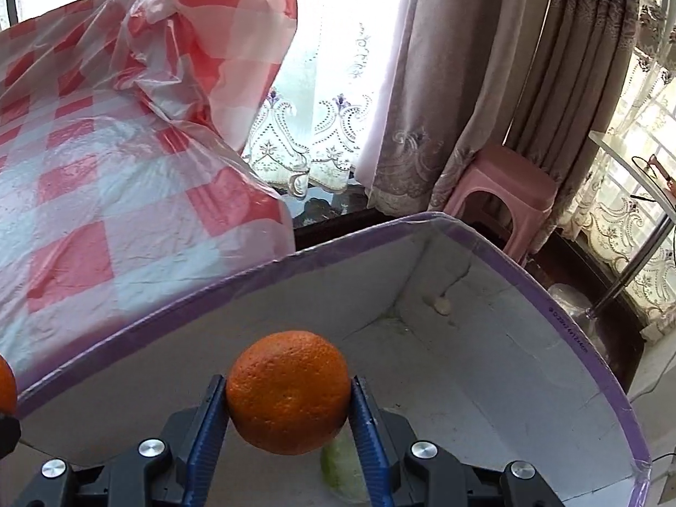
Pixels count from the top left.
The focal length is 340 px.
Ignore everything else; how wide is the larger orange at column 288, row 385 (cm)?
4.0 cm.
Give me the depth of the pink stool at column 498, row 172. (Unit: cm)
76.0 cm.
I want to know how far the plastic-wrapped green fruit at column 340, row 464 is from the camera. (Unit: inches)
7.1 in.
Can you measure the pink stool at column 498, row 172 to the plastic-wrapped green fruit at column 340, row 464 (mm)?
922 mm.
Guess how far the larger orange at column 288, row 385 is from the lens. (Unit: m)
0.101 m.
